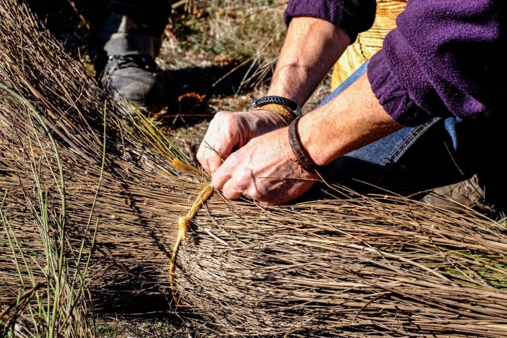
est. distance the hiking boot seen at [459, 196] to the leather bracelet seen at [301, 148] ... 0.4 m.
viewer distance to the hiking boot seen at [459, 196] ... 1.4 m.
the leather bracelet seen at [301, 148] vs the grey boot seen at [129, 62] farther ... The grey boot.
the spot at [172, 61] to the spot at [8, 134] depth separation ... 0.8 m.
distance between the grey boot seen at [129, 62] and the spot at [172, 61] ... 0.3 m.
